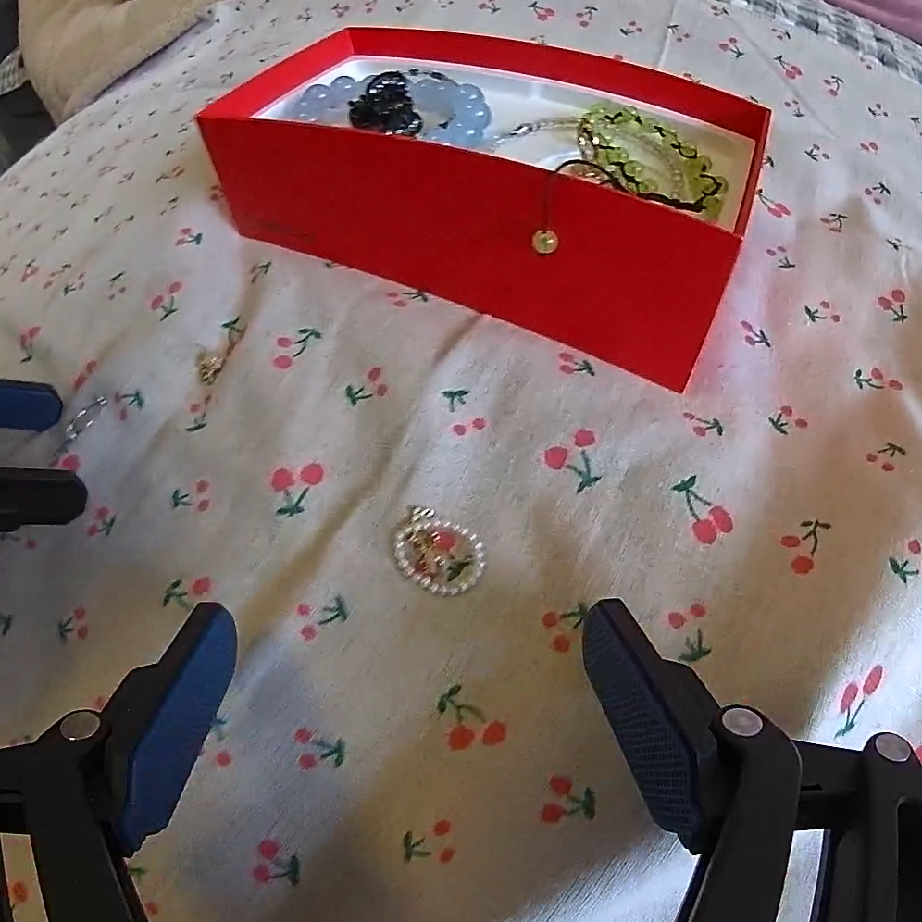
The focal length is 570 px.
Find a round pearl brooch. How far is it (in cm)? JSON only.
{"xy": [439, 549], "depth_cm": 13.6}
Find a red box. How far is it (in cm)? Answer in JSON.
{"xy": [474, 242], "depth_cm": 14.8}
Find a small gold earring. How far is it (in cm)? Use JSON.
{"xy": [213, 361], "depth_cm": 17.7}
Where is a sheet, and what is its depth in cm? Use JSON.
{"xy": [872, 504], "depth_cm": 11.0}
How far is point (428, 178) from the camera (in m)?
0.138
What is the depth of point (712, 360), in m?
0.153
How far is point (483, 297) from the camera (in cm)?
16.4
